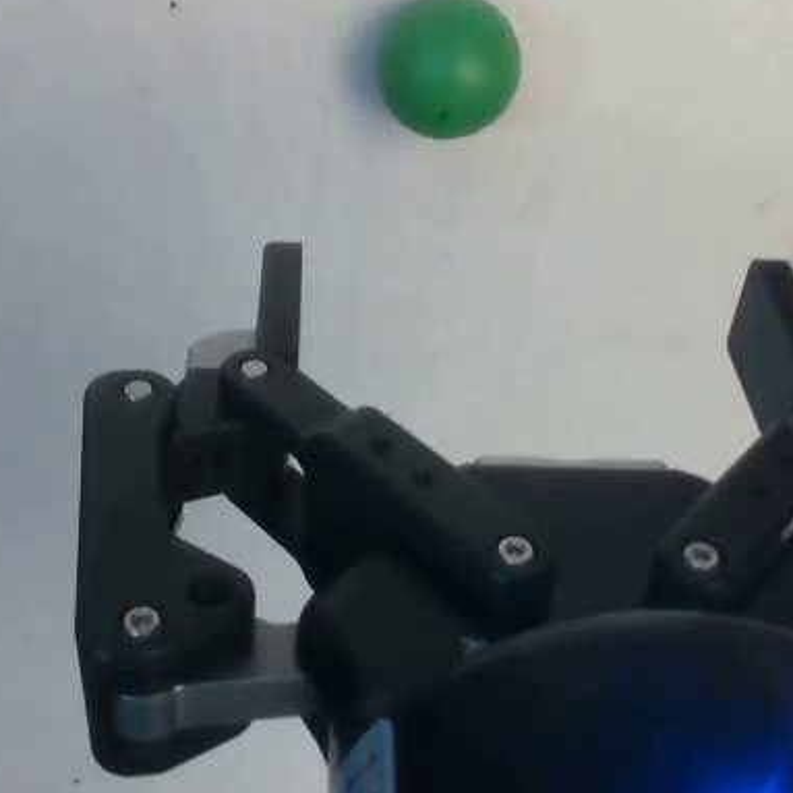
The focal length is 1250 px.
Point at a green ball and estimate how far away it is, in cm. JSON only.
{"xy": [446, 67], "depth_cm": 37.2}
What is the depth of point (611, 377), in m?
0.50
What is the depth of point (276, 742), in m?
0.64
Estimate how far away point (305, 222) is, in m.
0.45
